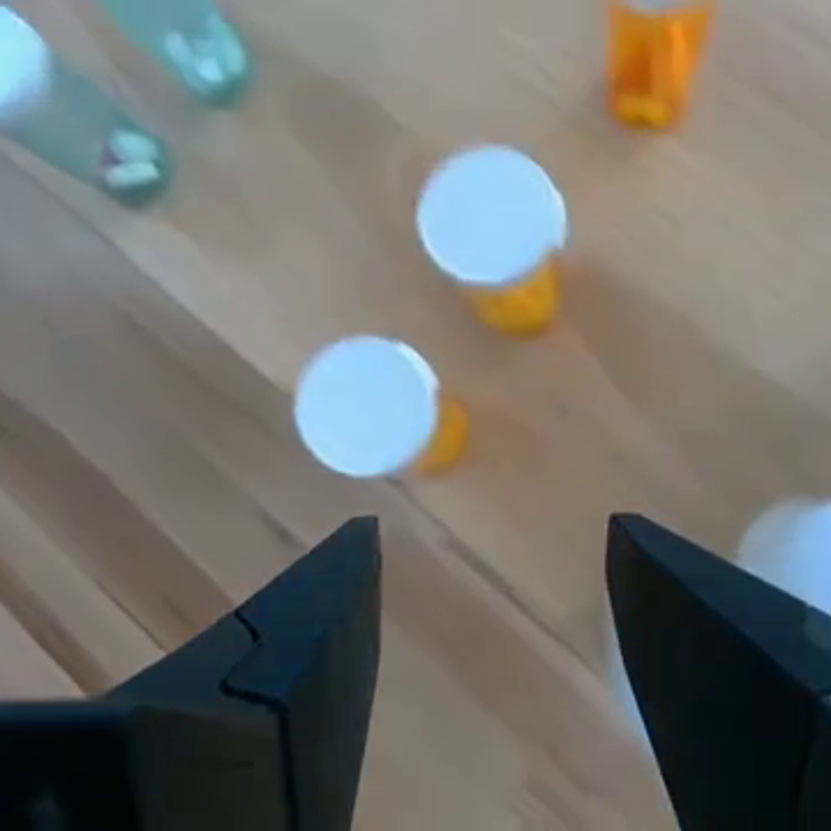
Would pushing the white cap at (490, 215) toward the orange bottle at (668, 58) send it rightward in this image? Yes.
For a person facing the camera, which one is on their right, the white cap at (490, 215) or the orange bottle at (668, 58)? The white cap.
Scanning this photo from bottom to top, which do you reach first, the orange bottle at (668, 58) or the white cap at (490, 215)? The white cap.
